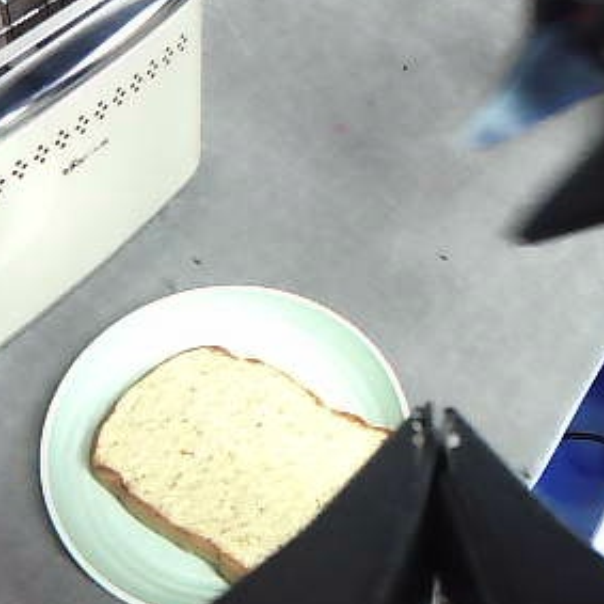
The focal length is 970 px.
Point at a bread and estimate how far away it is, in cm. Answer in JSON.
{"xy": [216, 447], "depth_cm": 53.1}
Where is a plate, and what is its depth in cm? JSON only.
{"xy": [274, 327], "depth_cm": 59.0}
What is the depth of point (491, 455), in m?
0.113
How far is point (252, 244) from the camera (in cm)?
64.4
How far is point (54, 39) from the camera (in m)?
0.470
